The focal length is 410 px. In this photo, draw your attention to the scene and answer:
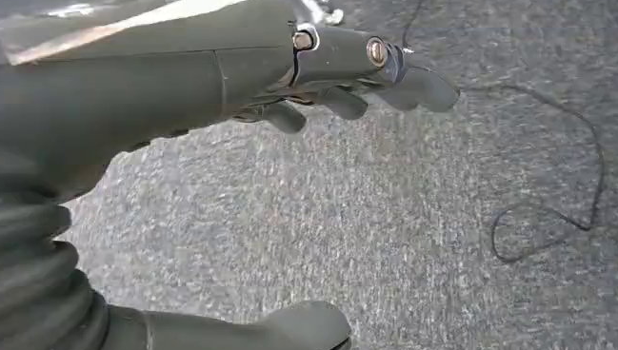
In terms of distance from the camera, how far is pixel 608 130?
22.90 inches

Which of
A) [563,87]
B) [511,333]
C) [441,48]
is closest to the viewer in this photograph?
[511,333]

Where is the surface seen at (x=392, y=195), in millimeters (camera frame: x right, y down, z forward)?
(147, 36, 705)

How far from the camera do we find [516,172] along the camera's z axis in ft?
2.038

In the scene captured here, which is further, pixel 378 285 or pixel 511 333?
pixel 378 285

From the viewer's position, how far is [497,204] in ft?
2.013

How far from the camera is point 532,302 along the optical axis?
1.746 ft

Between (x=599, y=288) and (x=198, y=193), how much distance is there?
763mm

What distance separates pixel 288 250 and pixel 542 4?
65.5 cm

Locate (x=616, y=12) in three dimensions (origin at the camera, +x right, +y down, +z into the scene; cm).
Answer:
(52.4, -27.9, 65.7)

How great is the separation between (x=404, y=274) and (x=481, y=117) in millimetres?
304

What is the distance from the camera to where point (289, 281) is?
2.381ft

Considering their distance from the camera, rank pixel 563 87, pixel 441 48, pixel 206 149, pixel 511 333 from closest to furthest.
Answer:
1. pixel 511 333
2. pixel 563 87
3. pixel 441 48
4. pixel 206 149

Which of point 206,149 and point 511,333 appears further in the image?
point 206,149

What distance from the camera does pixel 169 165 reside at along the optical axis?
1.002 meters

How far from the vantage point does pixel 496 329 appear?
53.9 centimetres

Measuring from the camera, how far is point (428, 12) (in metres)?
0.845

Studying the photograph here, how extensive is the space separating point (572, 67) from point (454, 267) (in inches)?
15.56

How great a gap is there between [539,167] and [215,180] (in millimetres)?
638

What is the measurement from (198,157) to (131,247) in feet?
0.809

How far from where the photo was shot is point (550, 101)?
2.114ft

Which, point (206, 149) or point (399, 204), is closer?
point (399, 204)

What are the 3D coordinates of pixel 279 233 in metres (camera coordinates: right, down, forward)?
(-0.054, 0.112, 0.781)
